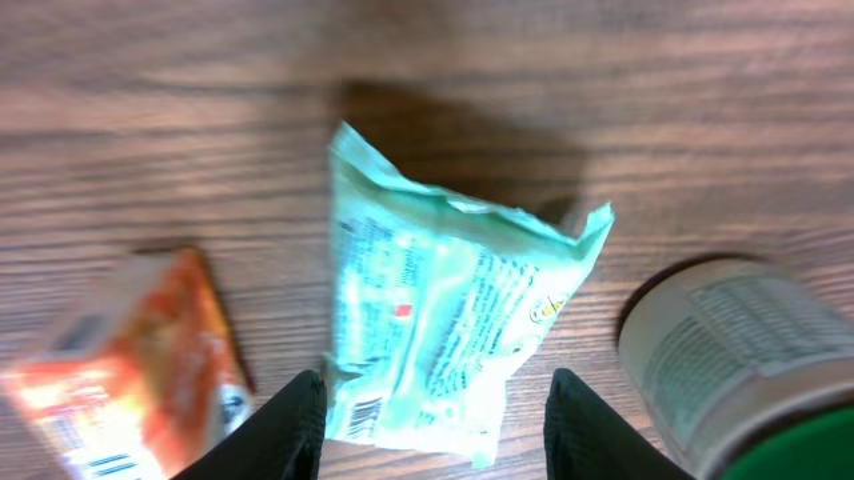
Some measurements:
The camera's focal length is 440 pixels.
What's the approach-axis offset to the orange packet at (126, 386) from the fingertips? About 0.3in.
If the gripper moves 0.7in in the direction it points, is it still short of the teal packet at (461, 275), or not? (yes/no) yes
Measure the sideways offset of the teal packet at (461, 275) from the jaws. My estimate is 0.4in to the right.
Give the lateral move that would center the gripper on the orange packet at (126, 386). Looks like 2.9in to the left.
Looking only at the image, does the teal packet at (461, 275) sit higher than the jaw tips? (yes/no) Yes.
